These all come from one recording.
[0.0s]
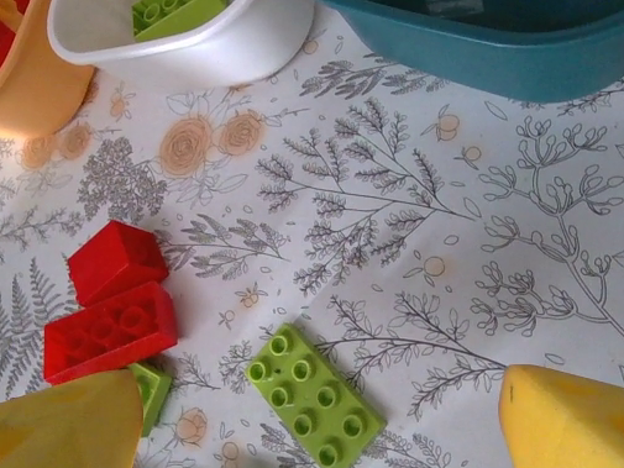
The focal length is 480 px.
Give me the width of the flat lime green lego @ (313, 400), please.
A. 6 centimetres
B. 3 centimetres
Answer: B
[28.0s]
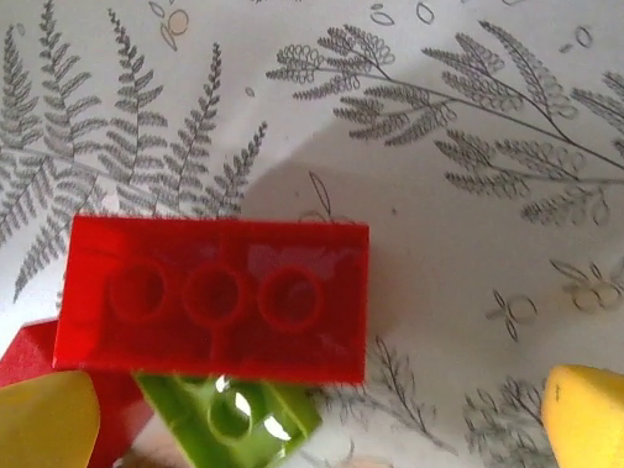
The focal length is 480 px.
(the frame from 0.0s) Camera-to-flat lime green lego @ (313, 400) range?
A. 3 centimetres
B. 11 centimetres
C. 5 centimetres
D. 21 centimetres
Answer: D
